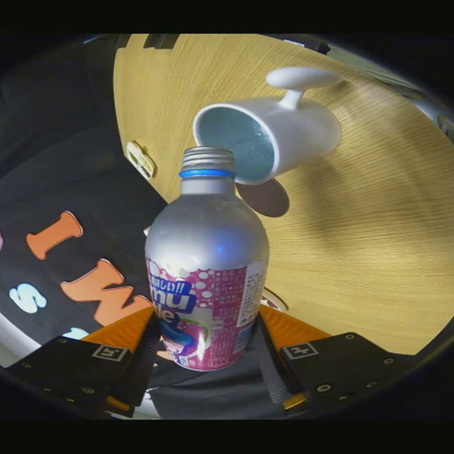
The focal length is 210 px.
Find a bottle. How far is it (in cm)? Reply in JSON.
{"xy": [206, 238], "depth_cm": 8.8}
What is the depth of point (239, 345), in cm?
11.6
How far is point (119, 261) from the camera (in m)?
0.681
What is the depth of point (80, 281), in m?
0.635
